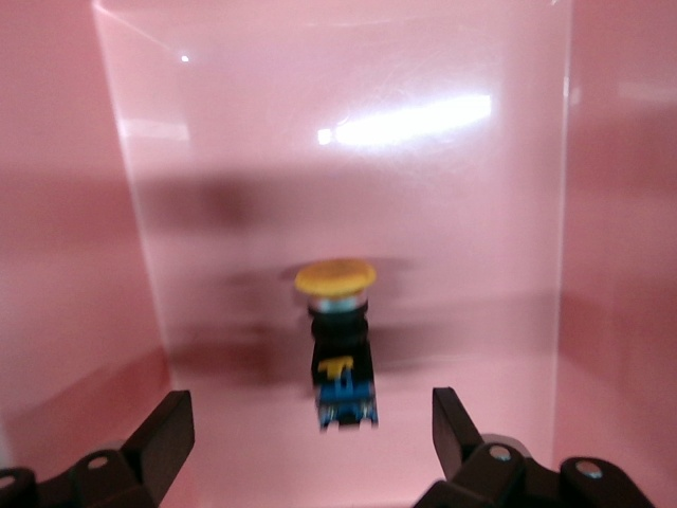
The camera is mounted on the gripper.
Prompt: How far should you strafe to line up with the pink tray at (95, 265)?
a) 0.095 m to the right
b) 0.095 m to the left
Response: b)

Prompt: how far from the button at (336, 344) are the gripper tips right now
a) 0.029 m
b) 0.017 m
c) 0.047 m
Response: a)

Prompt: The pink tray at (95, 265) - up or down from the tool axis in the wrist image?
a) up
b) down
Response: a)

